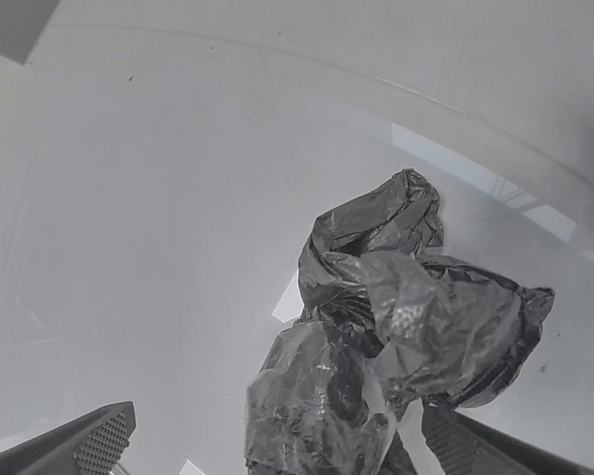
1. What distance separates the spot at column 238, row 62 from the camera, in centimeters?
17.6cm.
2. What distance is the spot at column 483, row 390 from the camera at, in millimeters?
89mm.
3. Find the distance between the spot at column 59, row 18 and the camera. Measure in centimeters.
26.3cm.
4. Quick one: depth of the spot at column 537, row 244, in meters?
0.121m.
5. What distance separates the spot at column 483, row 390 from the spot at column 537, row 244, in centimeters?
7.5cm.
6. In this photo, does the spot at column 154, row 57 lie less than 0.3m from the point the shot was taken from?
Yes.
